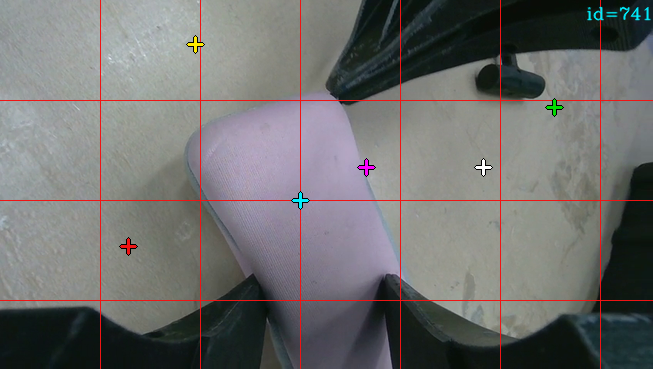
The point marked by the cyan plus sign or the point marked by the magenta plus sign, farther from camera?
the point marked by the magenta plus sign
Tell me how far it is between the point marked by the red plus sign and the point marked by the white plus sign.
roughly 10.2 inches
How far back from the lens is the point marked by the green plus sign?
roughly 13.8 inches
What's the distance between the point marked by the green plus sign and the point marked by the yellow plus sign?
roughly 13.9 inches
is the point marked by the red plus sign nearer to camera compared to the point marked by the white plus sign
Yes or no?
yes
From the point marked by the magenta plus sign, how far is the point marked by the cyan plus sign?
roughly 4.1 inches
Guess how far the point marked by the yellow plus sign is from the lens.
roughly 6.9 inches
